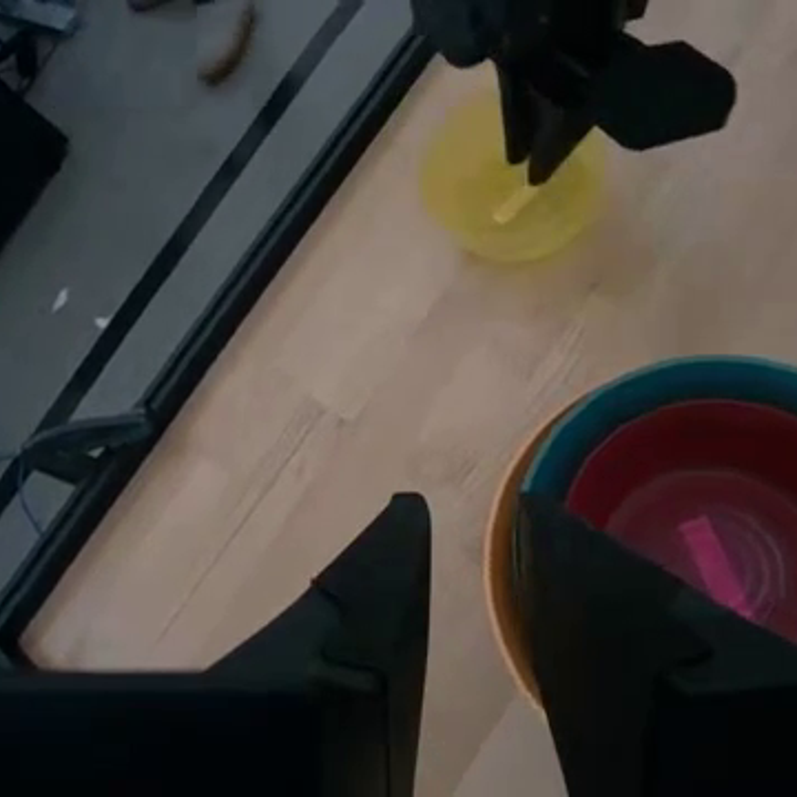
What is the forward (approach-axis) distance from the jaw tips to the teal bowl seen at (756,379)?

176 mm more.

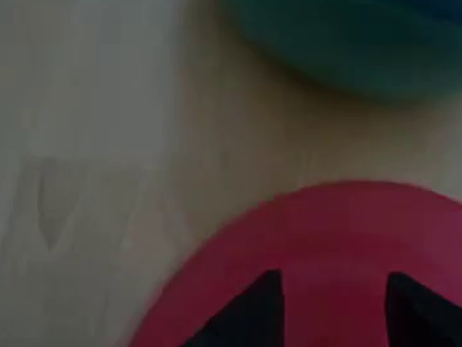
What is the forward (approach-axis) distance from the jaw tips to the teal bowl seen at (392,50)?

18 mm more.

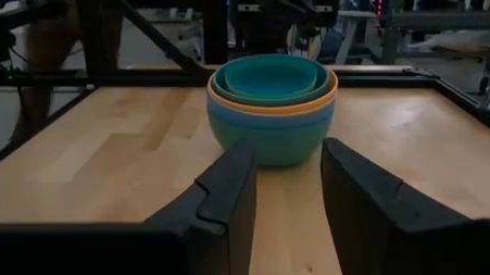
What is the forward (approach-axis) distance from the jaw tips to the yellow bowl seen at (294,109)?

269 mm more.

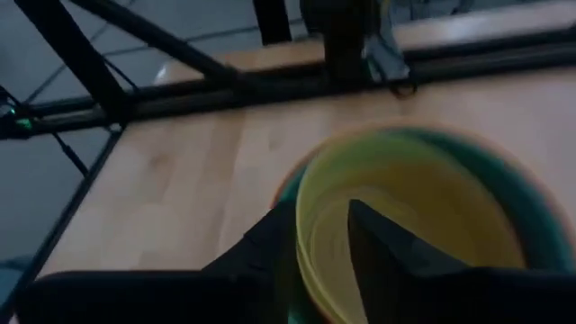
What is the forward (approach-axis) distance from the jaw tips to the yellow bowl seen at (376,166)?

85 mm more.

